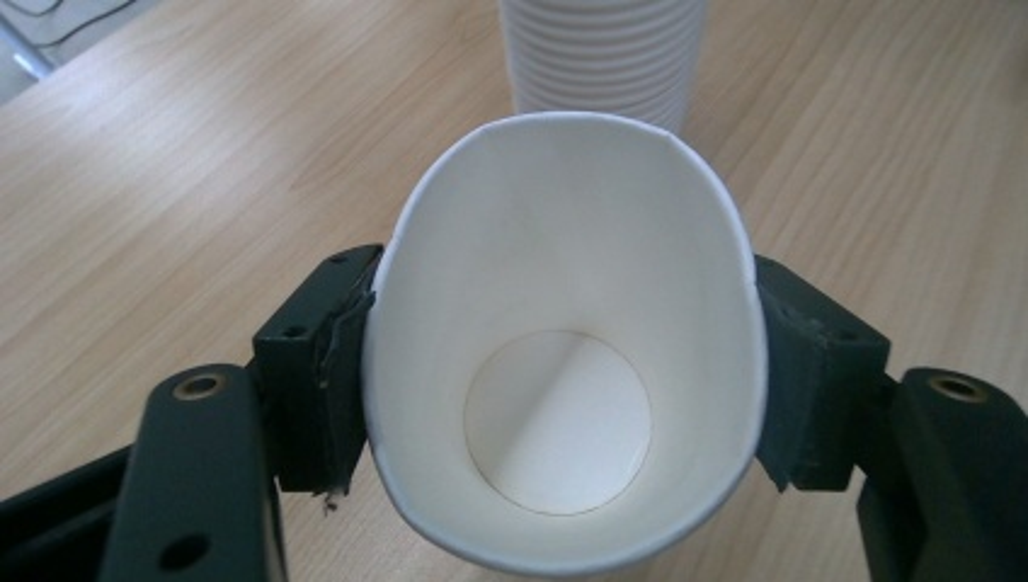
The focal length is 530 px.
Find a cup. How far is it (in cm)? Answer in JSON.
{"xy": [602, 54], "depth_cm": 16.9}
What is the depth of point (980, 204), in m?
0.202
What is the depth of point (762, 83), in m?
0.247
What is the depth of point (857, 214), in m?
0.206
